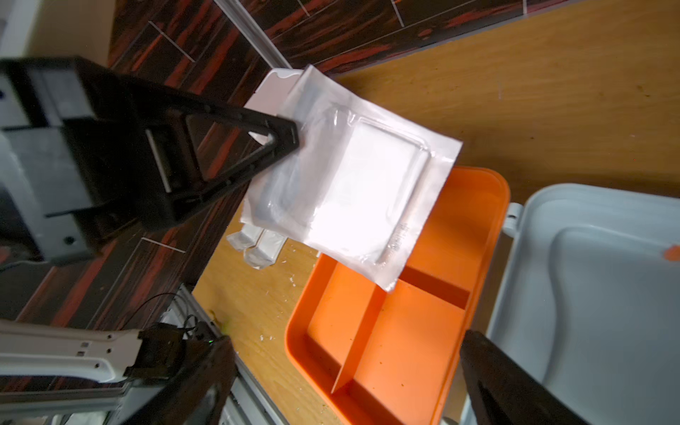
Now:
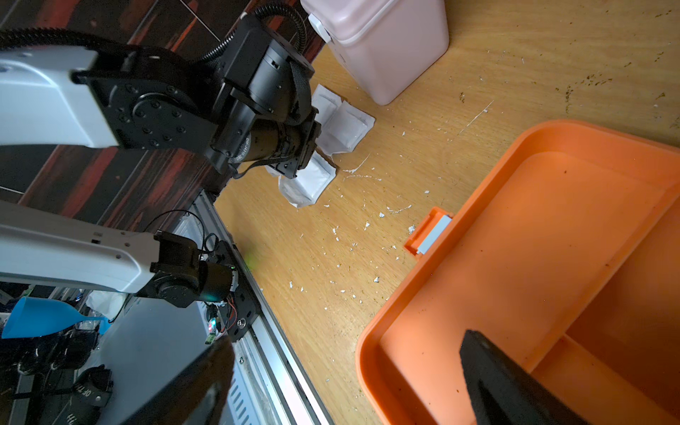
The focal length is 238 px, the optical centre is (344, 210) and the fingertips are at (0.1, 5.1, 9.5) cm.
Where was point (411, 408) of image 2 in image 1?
[328, 366]
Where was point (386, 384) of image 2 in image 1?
[312, 357]
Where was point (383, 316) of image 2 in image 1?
[300, 308]
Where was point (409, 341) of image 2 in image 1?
[324, 322]
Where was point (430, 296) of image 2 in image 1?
[332, 287]
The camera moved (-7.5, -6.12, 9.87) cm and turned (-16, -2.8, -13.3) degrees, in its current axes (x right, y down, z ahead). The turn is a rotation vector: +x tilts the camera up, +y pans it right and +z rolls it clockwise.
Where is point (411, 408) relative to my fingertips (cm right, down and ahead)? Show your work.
Match in image 1: (328, 366)
Lens distortion: small
Corrected for the turn = (328, 366) rotated by (16, 2.8, 13.3) degrees = (317, 279)
Parallax in y = 279 - 408 = -129 px
Pixels from centre = 279 - 210 = 69 px
Depth = (focal length · move down - pixels from centre · move ahead) / parallax = (238 · (-6.12) - 69 · 9.87) / (-129) = (-1456.56 - 681.03) / (-129) = -2137.59 / (-129) = 16.6 cm
Right of the camera ≈ 4.7 cm
Down from the camera ≈ 12.9 cm
From the fingertips = (right, down, depth) - fingertips = (4.7, 12.9, 16.6) - (0.1, 5.1, 9.5) = (4.6, 7.8, 7.1) cm
Between the fingers? no
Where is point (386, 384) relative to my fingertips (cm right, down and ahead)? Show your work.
Match in image 1: (312, 357)
Lens distortion: small
Corrected for the turn = (312, 357) rotated by (16, 2.8, 13.3) degrees = (305, 268)
Parallax in y = 268 - 384 = -116 px
Pixels from centre = 268 - 210 = 58 px
Depth = (focal length · move down - pixels from centre · move ahead) / parallax = (238 · (-6.12) - 58 · 9.87) / (-116) = (-1456.56 - 572.46) / (-116) = -2029.02 / (-116) = 17.5 cm
Right of the camera ≈ 3.1 cm
Down from the camera ≈ 12.0 cm
From the fingertips = (right, down, depth) - fingertips = (3.1, 12.0, 17.5) - (0.1, 5.1, 9.5) = (3.0, 6.9, 8.0) cm
Between the fingers? no
